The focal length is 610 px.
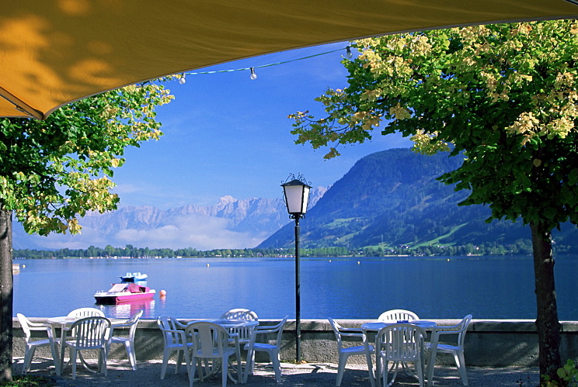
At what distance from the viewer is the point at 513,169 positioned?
5.79 metres

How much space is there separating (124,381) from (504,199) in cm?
592

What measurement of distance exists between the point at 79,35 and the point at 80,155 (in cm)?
646

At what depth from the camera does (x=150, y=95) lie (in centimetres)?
910

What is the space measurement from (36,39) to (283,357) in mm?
8896

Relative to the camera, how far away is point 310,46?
209cm

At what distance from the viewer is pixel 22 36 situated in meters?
2.01

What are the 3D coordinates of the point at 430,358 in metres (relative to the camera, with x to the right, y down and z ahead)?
(1.94, 2.26, 8.44)

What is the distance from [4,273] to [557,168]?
6.58 metres

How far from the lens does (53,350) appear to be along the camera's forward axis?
938cm

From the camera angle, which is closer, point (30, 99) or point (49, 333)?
point (30, 99)

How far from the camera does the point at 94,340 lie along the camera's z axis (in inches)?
362

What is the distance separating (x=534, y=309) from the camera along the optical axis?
49213 mm

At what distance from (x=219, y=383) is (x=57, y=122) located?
4280 mm

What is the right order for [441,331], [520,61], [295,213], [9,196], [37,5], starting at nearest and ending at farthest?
1. [37,5]
2. [520,61]
3. [9,196]
4. [441,331]
5. [295,213]

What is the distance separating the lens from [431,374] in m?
8.36

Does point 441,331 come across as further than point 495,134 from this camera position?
Yes

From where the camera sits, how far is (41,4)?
1839 mm

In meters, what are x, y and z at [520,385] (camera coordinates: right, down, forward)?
(2.60, 2.15, 6.94)

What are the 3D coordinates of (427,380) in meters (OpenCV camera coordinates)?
(1.90, 2.57, 8.48)

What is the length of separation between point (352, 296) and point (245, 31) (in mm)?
65321

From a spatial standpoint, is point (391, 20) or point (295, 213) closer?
point (391, 20)

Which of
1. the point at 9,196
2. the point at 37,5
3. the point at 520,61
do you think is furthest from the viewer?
the point at 9,196
